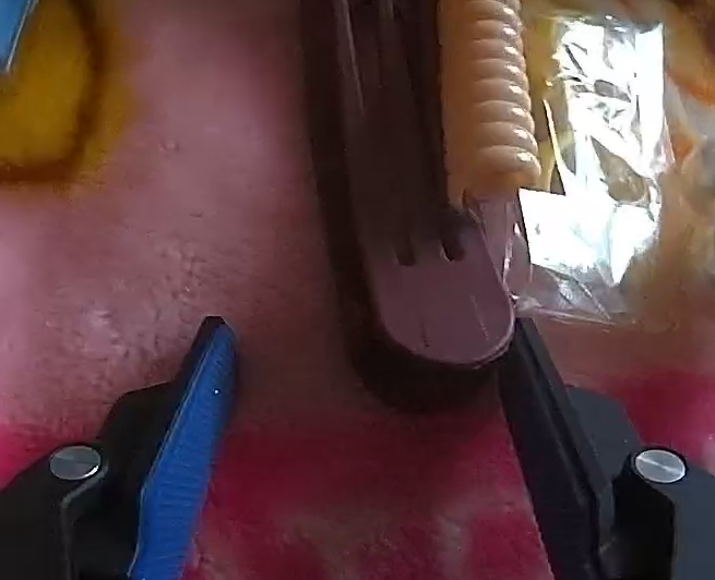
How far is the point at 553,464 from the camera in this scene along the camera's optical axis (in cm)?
9.0

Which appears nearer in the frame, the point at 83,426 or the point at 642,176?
the point at 83,426

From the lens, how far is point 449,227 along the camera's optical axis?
11.9 cm

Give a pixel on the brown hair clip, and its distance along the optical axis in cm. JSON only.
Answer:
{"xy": [396, 157], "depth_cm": 12.5}

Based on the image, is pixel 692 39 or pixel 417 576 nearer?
pixel 417 576

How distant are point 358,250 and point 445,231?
0.052ft

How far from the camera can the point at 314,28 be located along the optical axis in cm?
13.8

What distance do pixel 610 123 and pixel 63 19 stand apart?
0.412ft

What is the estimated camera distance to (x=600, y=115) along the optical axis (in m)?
0.14

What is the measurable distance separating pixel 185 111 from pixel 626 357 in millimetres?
107

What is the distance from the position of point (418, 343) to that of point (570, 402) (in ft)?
0.09

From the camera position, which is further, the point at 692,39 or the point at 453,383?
the point at 692,39

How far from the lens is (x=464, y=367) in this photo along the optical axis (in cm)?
11.0

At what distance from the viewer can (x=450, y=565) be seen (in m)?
0.12

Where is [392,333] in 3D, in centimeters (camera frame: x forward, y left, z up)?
(11.0, -0.6, -0.7)

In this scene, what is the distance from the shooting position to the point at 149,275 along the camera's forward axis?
12.3 cm

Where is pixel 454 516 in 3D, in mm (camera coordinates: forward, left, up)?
(120, -18, -43)

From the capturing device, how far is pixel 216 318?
0.12 m
